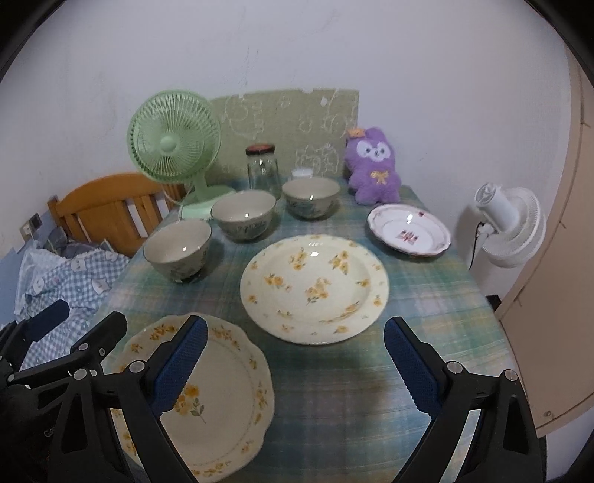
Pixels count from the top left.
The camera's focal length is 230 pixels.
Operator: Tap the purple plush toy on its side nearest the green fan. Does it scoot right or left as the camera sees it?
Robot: right
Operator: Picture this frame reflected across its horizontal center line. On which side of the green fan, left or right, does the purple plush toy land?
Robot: right
